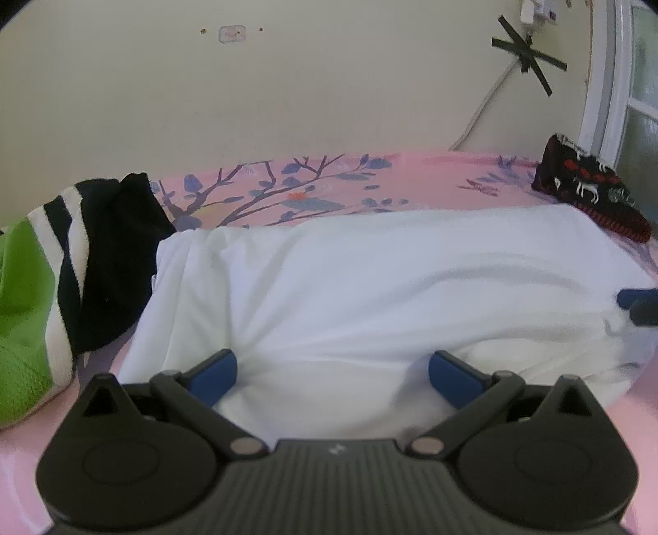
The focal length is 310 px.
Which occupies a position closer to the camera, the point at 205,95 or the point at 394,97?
the point at 205,95

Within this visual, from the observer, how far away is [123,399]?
0.227ft

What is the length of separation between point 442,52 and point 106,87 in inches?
19.79

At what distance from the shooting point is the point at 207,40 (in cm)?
28.5

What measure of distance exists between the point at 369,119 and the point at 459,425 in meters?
0.45

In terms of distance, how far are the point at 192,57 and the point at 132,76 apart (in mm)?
90

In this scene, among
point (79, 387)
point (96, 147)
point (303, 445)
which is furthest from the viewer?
point (96, 147)

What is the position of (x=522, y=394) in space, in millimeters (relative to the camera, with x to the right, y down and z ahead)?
(61, 35, 80)

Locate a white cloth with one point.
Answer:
(370, 280)

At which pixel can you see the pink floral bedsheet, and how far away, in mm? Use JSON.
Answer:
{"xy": [411, 177], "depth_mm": 410}

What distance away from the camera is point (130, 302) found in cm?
17.9

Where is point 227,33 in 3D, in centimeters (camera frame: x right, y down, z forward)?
(-13.6, -33.1, 28.6)

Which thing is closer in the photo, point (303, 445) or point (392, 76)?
point (303, 445)

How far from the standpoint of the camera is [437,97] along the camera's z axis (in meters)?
0.41

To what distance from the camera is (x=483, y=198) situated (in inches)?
14.43

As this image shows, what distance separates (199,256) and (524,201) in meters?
0.43

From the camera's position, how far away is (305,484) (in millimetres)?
49

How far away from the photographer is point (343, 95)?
385 mm

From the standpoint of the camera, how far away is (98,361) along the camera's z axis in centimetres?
15.4
